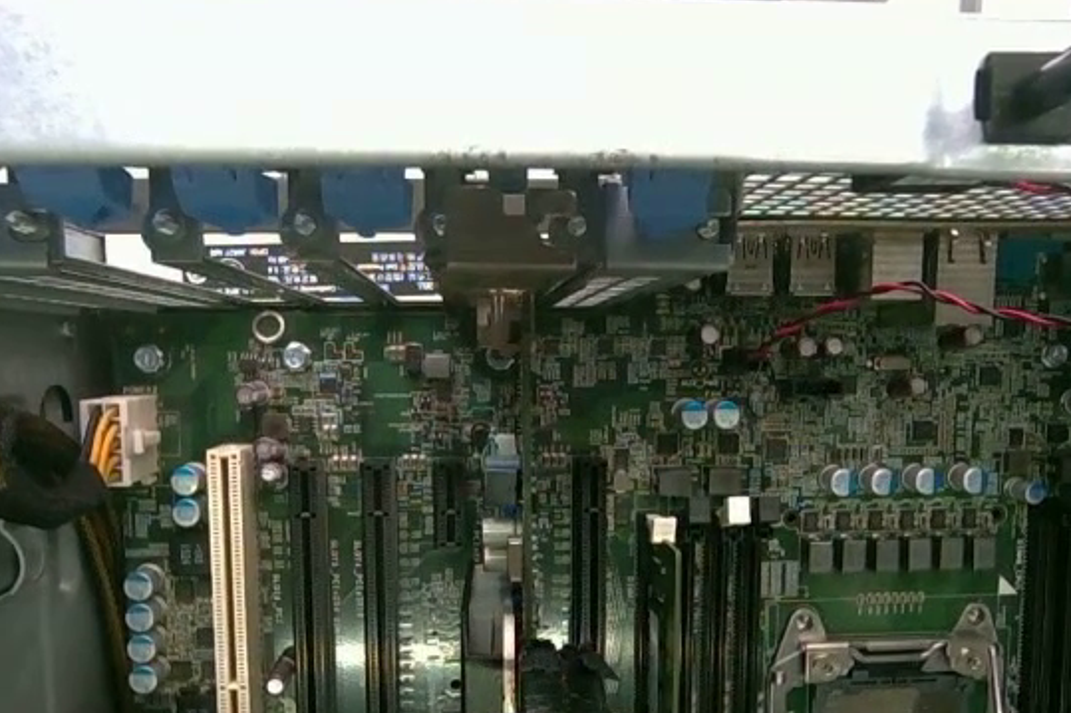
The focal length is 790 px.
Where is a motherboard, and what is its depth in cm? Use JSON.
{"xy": [750, 501], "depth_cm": 22.0}
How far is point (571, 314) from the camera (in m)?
0.229
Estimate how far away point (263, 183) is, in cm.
10.6
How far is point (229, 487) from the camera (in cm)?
21.4
